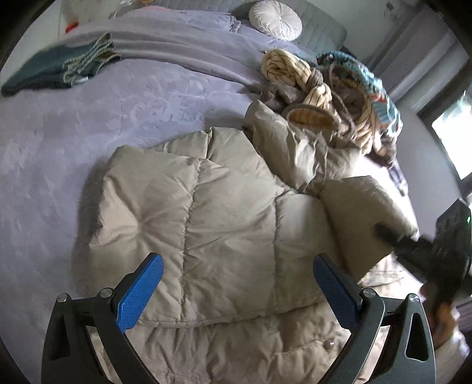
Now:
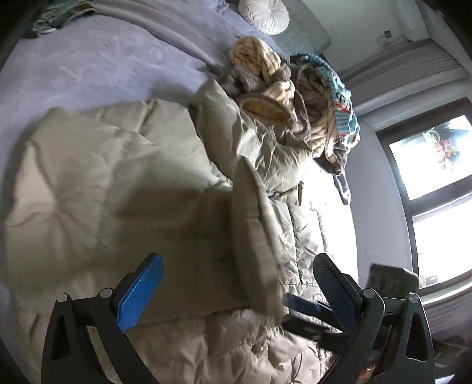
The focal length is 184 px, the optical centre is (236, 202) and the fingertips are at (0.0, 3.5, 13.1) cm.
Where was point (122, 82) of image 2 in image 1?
[175, 116]
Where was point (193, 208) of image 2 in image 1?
[266, 218]
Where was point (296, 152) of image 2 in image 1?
[347, 152]
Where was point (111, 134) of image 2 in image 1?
[184, 163]
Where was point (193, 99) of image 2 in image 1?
[245, 121]
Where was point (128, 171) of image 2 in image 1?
[204, 192]
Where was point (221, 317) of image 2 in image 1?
[298, 313]
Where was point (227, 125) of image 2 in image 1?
[281, 140]
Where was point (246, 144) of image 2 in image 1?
[301, 153]
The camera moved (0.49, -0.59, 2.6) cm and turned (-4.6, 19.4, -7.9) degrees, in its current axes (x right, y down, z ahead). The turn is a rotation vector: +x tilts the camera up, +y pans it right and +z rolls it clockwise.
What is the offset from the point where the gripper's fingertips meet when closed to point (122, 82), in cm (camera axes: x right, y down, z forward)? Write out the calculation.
In image 1: (175, 116)
Lens distortion: too large to triangulate
Depth ~ 17.5 cm
Right of the camera ~ -15.8 cm
Down from the camera ~ -16.6 cm
From the fingertips = (right, down, depth) - fingertips = (-15.8, -16.6, 17.5) - (0.0, 3.5, 13.1) = (-15.8, -20.1, 4.4) cm
Between the fingers? no
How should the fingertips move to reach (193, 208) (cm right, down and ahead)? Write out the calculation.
In image 1: (266, 218)
Lens distortion: small
With the camera's turn undone = (266, 218) rotated by (4.6, -19.4, 7.9) degrees = (202, 203)
Parallax in x = 202 - 193 = 9 px, too small to triangulate
Depth ~ 17.2 cm
Right of the camera = (x - centre x) * depth / focal length = (193 - 236) * 17.2 / 184 = -4.0 cm
Down from the camera = (y - centre y) * depth / focal length = (208 - 202) * 17.2 / 184 = 0.6 cm
From the fingertips = (right, down, depth) - fingertips = (-4.0, 0.6, 17.2) - (0.0, 3.5, 13.1) = (-4.0, -2.9, 4.1) cm
Between the fingers? no
